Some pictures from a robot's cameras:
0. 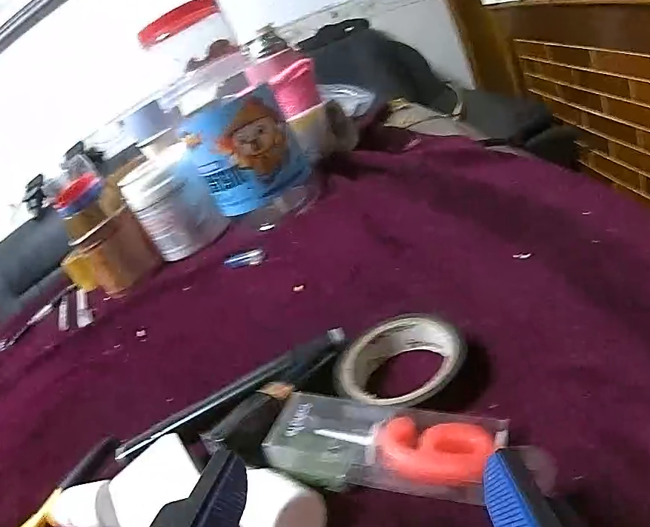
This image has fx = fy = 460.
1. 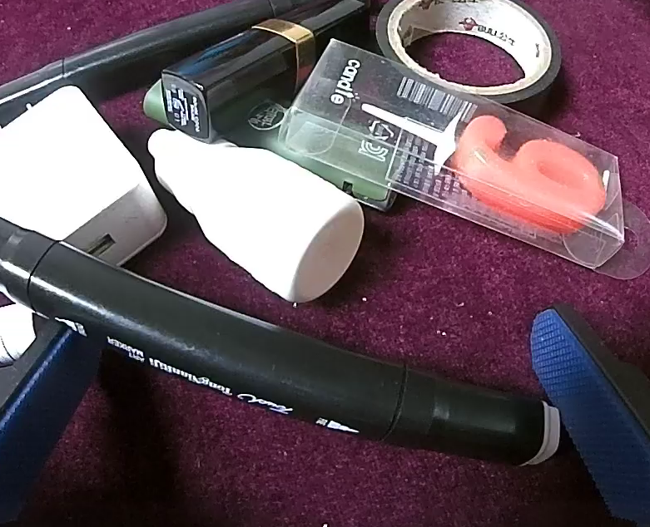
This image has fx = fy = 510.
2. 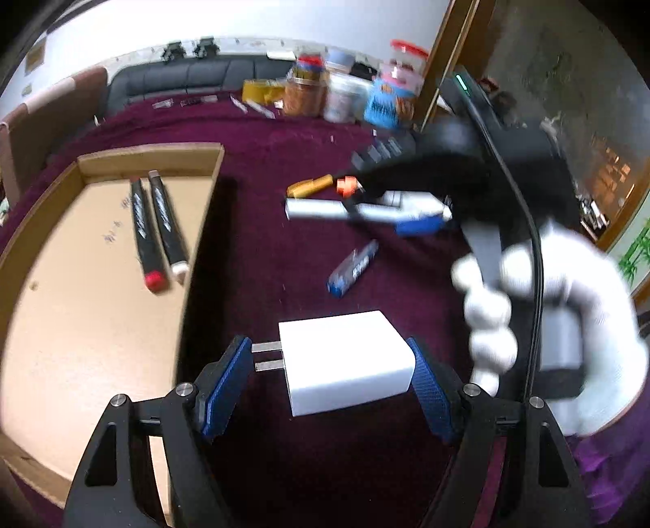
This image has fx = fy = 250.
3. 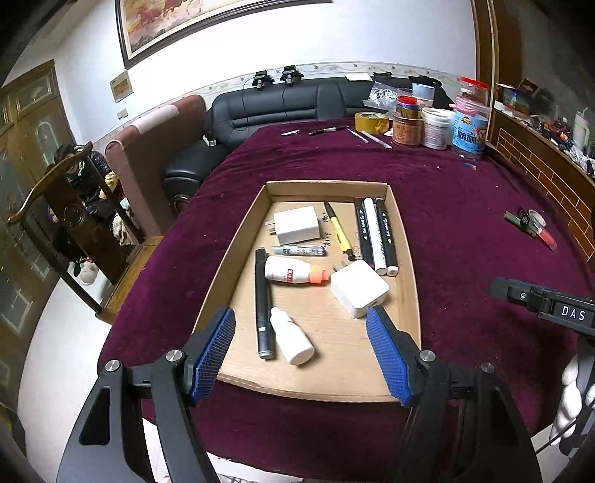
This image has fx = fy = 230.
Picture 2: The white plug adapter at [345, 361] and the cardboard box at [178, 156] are 243 mm apart.
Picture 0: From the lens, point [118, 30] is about 1406 mm away.
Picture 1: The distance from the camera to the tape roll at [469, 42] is 162 mm.
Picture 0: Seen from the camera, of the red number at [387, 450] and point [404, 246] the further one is point [404, 246].
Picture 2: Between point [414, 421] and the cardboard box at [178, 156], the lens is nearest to point [414, 421].
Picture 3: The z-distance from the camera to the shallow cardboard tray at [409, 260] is 223 mm.
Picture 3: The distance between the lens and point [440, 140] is 473 mm.
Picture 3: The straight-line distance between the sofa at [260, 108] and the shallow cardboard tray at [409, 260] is 1535 mm.
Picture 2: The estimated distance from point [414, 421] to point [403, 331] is 65 mm.
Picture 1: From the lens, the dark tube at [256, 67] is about 122 mm away.
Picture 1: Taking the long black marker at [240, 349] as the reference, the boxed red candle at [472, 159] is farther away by 25 mm.
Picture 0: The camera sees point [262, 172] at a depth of 410 mm.
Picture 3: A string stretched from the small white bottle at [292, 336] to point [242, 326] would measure 65 mm.
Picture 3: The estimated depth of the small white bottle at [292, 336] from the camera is 196 mm.
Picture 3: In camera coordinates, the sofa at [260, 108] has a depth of 1333 mm.
